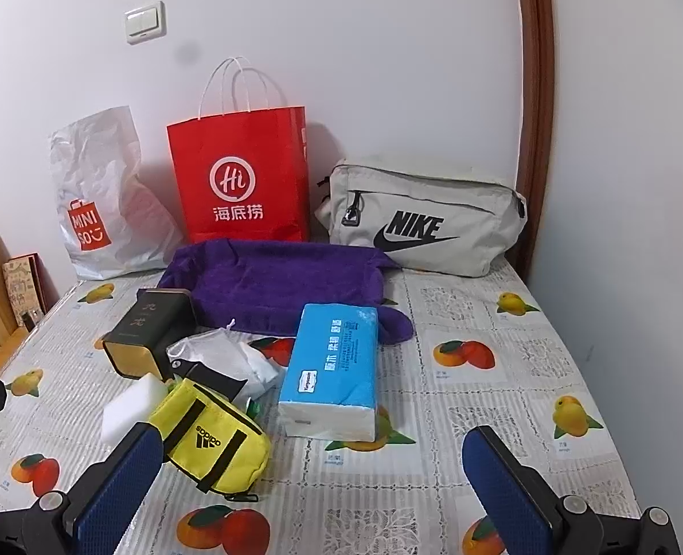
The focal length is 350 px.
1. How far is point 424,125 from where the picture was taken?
677 mm
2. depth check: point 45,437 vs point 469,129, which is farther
Point 469,129
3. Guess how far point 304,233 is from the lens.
654 mm
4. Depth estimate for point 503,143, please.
692 mm
